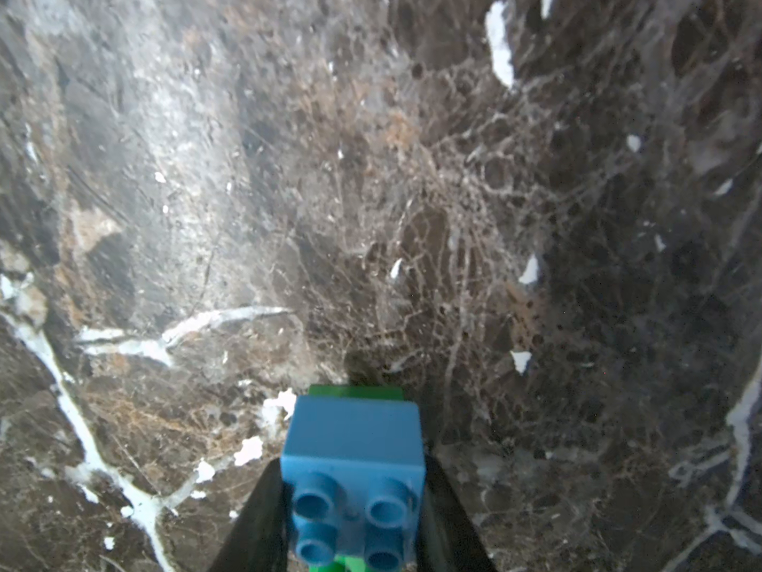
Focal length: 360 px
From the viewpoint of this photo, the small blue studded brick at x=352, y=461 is 8 centimeters away.
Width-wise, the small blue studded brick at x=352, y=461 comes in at 3 centimeters.
